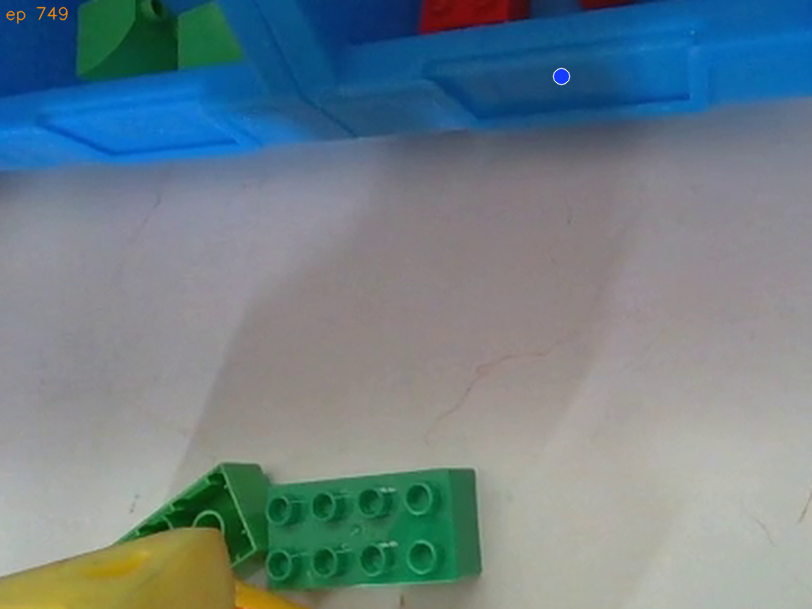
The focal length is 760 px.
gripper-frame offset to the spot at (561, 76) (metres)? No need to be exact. 0.01 right, 0.03 up and 0.14 forward
